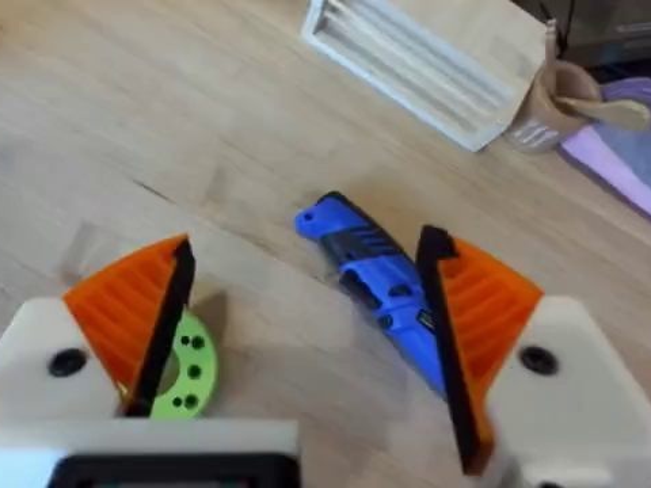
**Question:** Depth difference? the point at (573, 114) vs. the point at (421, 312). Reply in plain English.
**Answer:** Looks like 6.6 centimeters.

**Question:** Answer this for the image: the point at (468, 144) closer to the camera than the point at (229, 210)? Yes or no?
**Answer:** No

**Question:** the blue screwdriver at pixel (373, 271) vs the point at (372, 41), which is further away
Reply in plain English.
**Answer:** The point at (372, 41) is more distant.

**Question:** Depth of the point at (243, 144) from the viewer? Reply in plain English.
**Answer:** Approximately 39.2 centimeters.

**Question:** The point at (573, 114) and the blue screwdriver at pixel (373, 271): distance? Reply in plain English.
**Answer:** Estimated: 21.7 centimeters.

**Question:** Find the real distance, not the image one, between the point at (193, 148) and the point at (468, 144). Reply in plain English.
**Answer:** It's about 23.5 centimeters.

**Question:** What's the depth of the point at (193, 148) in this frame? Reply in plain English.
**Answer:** Its depth is about 38.0 centimeters.

